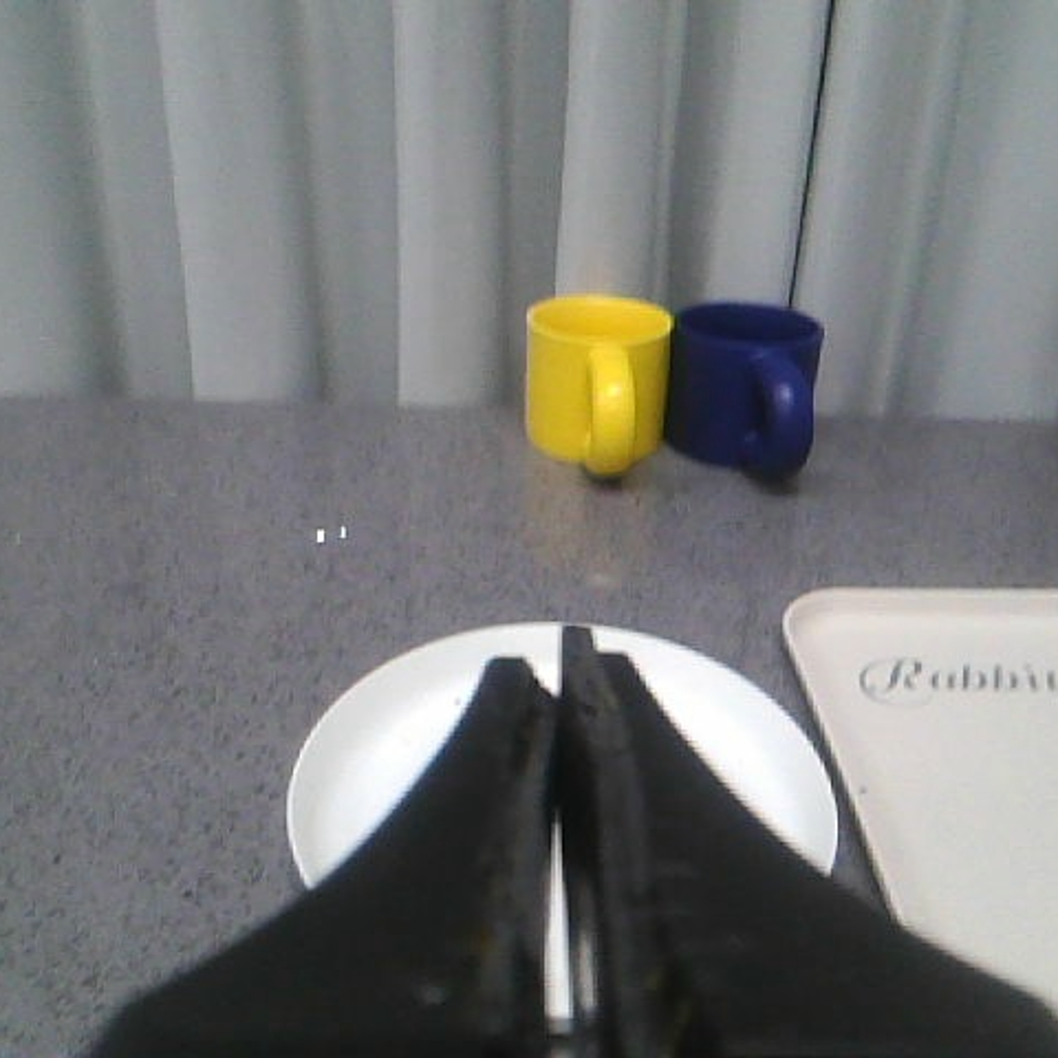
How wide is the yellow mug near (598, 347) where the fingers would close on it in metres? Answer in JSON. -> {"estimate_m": 0.083}
